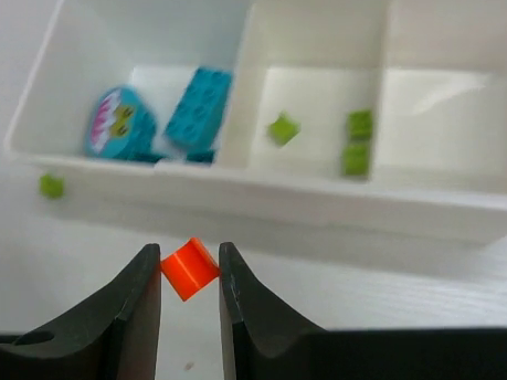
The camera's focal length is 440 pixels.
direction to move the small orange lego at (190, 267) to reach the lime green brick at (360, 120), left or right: right
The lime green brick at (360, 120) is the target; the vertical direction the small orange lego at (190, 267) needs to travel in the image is up.
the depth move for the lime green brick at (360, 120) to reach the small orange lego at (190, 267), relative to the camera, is closer
